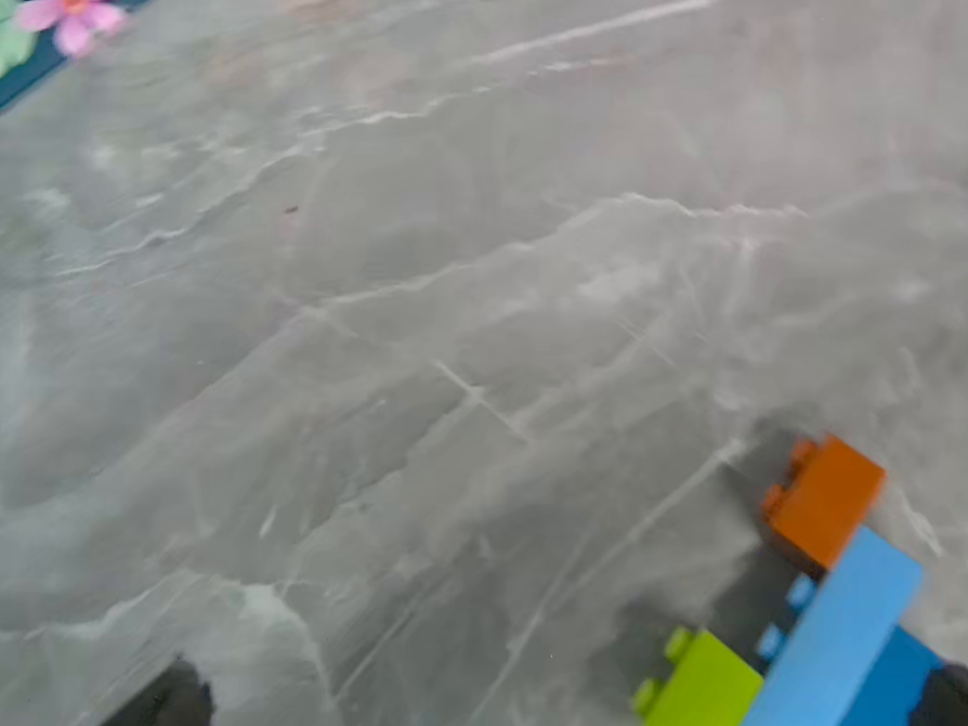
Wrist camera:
Guess how far the orange brick located at (815,510) is from the lens. Measure in cm. Roughly is fine.
Answer: 21 centimeters
Along whichever side is longest, how long is the orange brick located at (815,510) (cm)? Roughly is fine.
Answer: 3 centimeters
Estimate depth: the blue brick located at (865,592). Measure in cm. Roughly is fine.
Answer: 20 centimeters
